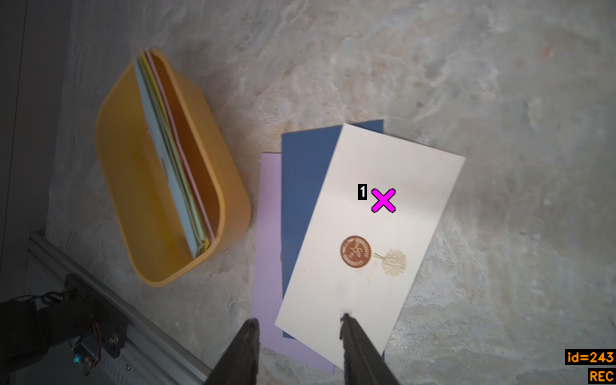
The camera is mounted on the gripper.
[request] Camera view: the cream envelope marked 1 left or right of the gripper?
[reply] Right
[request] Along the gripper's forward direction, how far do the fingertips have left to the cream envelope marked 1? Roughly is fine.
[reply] ~13 centimetres
